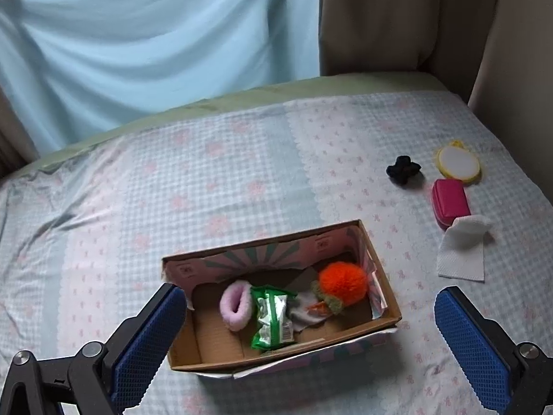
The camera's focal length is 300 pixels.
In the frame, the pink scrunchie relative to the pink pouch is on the left.
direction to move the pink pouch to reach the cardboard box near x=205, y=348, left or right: left
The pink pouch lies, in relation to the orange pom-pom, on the right side of it in the image.
